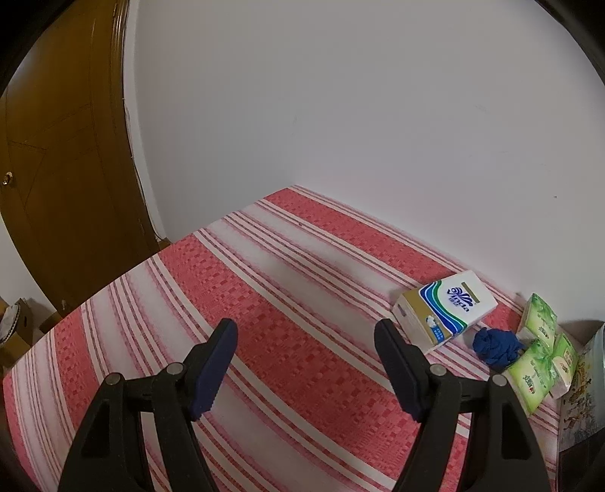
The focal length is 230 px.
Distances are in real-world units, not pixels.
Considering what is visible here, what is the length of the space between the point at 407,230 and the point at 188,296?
0.280 metres

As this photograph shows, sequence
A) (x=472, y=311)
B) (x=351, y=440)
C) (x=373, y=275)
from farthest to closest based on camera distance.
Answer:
1. (x=373, y=275)
2. (x=472, y=311)
3. (x=351, y=440)

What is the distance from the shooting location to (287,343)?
0.183m

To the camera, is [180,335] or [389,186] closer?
[180,335]

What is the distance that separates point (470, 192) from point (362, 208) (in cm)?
15.6

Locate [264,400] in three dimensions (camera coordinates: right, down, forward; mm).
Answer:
(-28, 104, 146)

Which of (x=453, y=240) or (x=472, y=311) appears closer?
(x=472, y=311)

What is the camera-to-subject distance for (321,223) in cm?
31.2

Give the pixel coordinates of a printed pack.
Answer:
(582, 397)

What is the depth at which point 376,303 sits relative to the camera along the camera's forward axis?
0.215 meters

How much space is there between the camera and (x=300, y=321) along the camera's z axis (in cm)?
20.0

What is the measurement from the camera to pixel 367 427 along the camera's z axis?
0.422 ft

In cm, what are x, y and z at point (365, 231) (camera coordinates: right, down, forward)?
(8.3, -3.6, 30.0)

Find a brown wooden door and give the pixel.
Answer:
(57,151)

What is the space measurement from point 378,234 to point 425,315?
0.482 feet

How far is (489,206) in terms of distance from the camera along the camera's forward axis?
0.196 metres

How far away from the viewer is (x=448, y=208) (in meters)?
0.237

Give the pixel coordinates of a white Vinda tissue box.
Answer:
[446,307]

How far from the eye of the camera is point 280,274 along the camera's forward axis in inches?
9.48

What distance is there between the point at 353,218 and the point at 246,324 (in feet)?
0.686

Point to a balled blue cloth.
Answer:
[495, 346]
